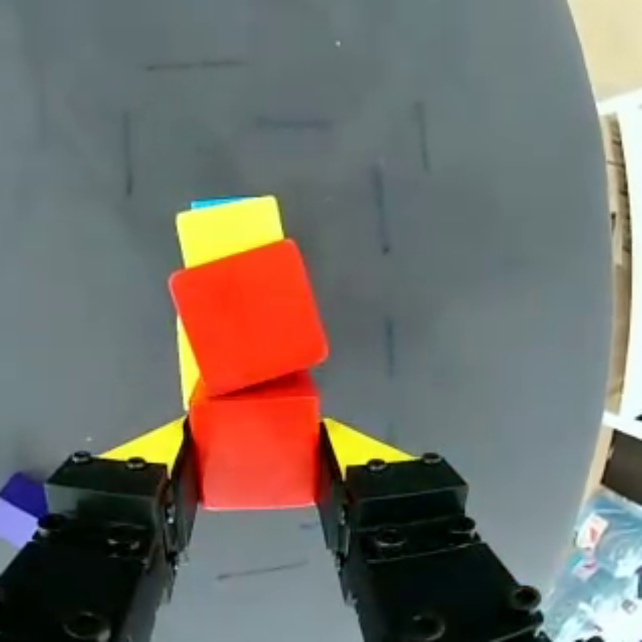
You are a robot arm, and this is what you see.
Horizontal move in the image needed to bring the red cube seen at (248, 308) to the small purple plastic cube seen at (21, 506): left.
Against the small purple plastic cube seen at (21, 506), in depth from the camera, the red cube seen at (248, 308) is closer.
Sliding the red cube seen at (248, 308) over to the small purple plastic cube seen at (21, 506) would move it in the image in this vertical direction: down.
